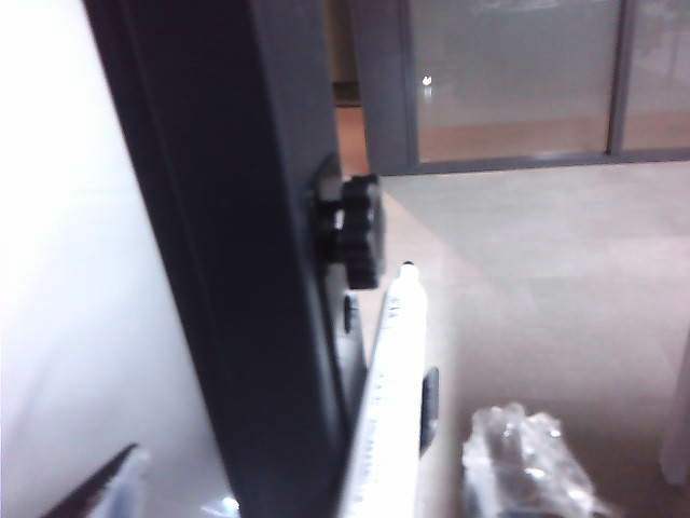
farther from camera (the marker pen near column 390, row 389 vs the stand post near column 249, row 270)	marker pen
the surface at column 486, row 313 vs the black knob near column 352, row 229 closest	black knob near column 352, row 229
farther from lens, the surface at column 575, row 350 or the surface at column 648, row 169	surface at column 648, row 169
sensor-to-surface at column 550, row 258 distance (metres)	1.88
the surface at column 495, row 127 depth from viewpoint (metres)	2.75
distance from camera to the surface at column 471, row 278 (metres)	1.81
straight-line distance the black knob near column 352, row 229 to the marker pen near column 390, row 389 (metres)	0.05
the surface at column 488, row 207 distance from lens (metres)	2.36
